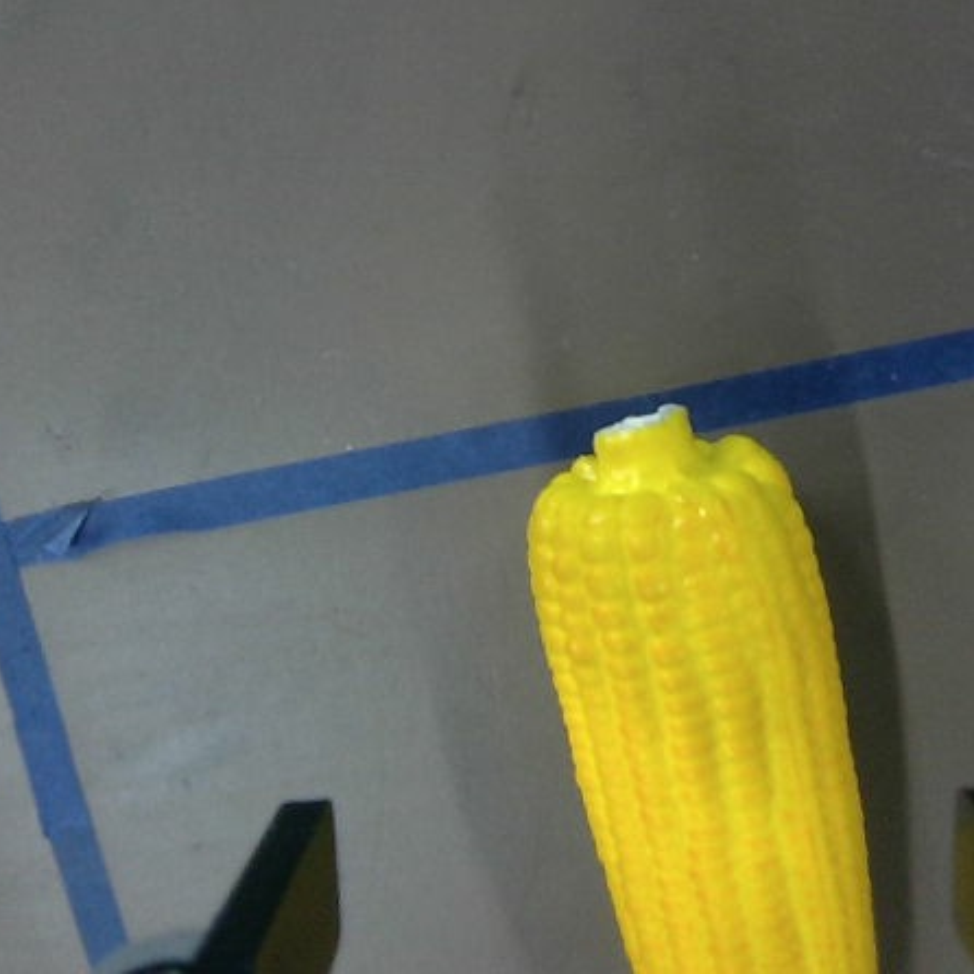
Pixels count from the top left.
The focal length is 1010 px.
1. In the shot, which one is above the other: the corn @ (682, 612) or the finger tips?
The corn @ (682, 612).
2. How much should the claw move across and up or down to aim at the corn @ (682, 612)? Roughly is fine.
Right: 0.01 metres, up: 0.03 metres.
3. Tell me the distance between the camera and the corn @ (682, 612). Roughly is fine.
0.16 metres.
